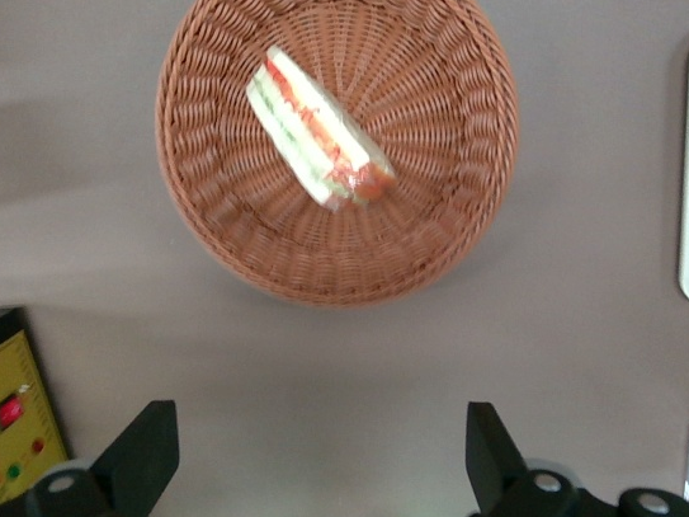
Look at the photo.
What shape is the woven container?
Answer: The woven container is round.
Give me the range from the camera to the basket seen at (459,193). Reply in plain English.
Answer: From where the picture was taken, the basket seen at (459,193) is about 43.1 cm away.
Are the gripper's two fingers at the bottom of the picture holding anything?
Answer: No, there is nothing between the gripper's fingers.
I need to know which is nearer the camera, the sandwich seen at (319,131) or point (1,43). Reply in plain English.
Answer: The nearer to the camera, of the sandwich seen at (319,131) and point (1,43), is the sandwich seen at (319,131).
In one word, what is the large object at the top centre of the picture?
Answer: Basket
